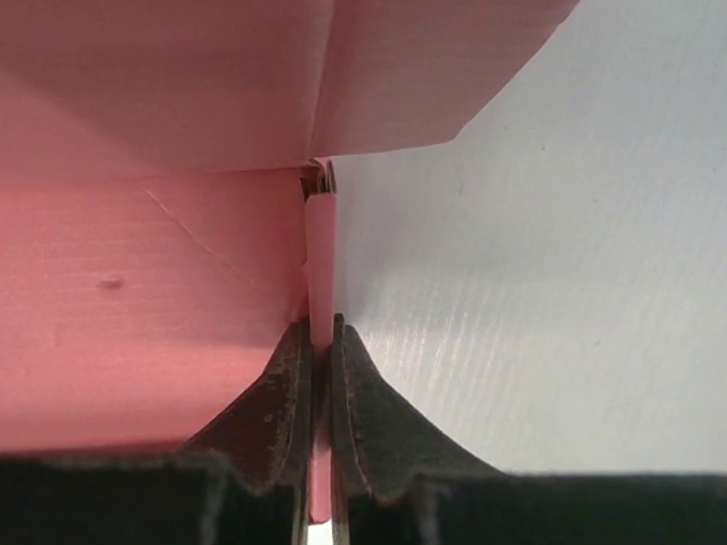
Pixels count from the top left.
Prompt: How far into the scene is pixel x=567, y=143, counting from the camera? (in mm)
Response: Somewhere near 143 mm.

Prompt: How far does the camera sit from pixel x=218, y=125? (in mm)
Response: The depth is 104 mm.

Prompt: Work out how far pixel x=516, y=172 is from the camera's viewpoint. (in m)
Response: I'd say 0.144 m.

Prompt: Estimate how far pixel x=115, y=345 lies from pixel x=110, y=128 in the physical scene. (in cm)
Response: Best guess: 6.1 cm.

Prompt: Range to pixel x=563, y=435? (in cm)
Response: It's 18.2 cm away.

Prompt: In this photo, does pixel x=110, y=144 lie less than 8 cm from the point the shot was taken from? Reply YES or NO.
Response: NO

